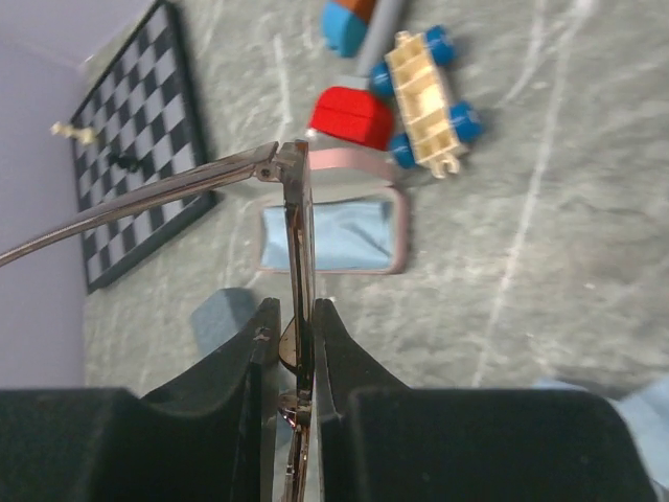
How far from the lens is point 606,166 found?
28.3 cm

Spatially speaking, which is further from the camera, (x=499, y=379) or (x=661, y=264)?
(x=499, y=379)

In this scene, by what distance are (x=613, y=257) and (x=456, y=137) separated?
0.407 feet

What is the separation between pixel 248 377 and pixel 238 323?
14.42 inches

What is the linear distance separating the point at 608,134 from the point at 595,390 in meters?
0.16

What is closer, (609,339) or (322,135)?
(609,339)

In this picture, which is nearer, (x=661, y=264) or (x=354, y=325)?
(x=661, y=264)

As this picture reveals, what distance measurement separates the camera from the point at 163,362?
0.56m

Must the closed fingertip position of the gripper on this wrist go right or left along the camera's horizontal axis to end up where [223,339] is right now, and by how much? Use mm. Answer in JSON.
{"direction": "left", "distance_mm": 98}

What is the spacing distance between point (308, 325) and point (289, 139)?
0.36 metres

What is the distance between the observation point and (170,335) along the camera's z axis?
22.02 inches

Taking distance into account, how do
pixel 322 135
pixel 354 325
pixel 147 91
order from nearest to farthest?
pixel 354 325 < pixel 322 135 < pixel 147 91

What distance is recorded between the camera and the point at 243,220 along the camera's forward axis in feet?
1.60

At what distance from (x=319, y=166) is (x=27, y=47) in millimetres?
720

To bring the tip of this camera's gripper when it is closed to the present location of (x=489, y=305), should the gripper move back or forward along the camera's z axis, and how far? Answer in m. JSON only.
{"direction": "forward", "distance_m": 0.173}

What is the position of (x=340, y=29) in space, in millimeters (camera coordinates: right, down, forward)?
(4, -188, 384)

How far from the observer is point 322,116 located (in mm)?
385

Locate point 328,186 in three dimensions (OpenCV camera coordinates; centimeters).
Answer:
(-0.5, -5.4, 38.0)

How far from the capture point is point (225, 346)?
0.10 meters

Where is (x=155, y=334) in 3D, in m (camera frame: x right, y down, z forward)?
(-0.235, 0.109, 0.582)

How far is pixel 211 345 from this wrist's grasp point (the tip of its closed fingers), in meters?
0.33

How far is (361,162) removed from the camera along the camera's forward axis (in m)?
0.31

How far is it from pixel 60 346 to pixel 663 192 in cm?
80.4

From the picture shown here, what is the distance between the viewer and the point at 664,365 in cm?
26.0

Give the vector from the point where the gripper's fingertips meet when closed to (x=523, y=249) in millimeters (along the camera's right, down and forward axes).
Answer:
(139, -19, 161)

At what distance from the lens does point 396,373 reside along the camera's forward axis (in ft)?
1.19

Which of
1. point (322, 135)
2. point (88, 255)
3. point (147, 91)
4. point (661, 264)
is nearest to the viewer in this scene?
point (661, 264)
